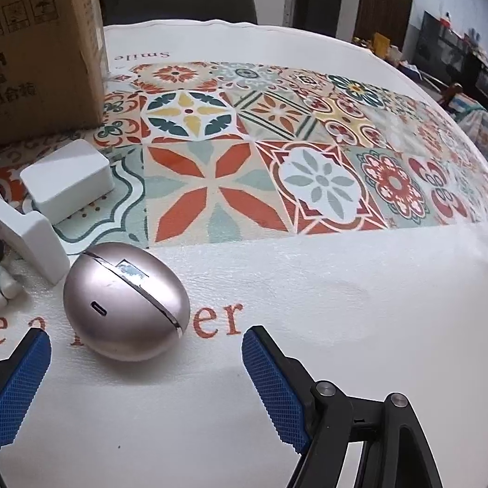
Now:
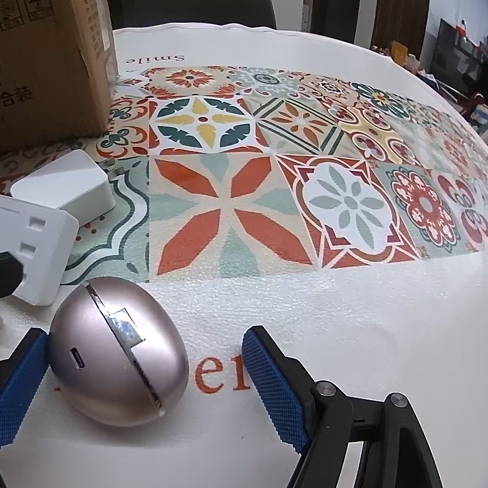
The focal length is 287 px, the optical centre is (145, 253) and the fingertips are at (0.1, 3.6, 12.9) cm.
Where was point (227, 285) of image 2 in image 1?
[215, 248]
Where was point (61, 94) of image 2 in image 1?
[62, 89]
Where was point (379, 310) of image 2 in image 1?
[351, 270]
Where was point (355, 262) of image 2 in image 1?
[327, 230]
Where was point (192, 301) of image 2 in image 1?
[186, 262]
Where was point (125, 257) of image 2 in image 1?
[127, 229]
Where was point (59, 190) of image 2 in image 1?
[66, 174]
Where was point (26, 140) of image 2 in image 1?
[28, 132]
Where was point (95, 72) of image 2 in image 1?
[93, 70]
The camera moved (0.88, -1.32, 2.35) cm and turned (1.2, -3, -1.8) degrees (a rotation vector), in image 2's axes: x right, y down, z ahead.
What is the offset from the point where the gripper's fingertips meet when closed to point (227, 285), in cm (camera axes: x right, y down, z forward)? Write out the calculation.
In image 1: (215, 248)
Lens distortion: small
Corrected for the turn = (215, 248) rotated by (-1.2, 3, 1.8) degrees = (231, 256)
Shift in y = 256 − 285 = -29 px
Pixels from centre = 256 − 253 = 3 px
Depth = (focal length × move down − pixels from centre × move ahead) / shift = (287 × (-1.32) − 3 × 2.35) / (-29) = (-378.84 − 7.05) / (-29) = -385.89 / (-29) = 13.3 cm
Right of the camera = (x − centre x) × depth / focal length = (227 − 145) × 13.3 / 287 = 3.8 cm
Down from the camera = (y − centre y) × depth / focal length = (285 − 253) × 13.3 / 287 = 1.5 cm
Offset = (right, down, depth) − fingertips = (3.8, 1.5, 13.3) − (0.1, 3.6, 12.9) = (3.7, -2.1, 0.4) cm
Would the fingertips close on that exact spot? no
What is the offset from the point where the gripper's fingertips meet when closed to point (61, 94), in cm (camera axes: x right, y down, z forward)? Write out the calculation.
In image 1: (62, 89)
Lens distortion: significant, but it mostly cancels in the depth
Corrected for the turn = (62, 89) rotated by (-1.2, 3, 1.8) degrees = (84, 97)
Shift in x = 84 − 61 = 23 px
Pixels from centre = 84 − 145 = -61 px
Depth = (focal length × move right − pixels from centre × move ahead) / shift = (287 × 0.88 − (-61) × 2.35) / 23 = (252.56 − (-143.35)) / 23 = 395.91 / 23 = 17.2 cm
Right of the camera ≈ -5.9 cm
Down from the camera ≈ -11.2 cm
Offset = (right, down, depth) − fingertips = (-5.9, -11.2, 17.2) − (0.1, 3.6, 12.9) = (-6.0, -14.8, 4.3) cm
Would the fingertips close on that exact spot? no
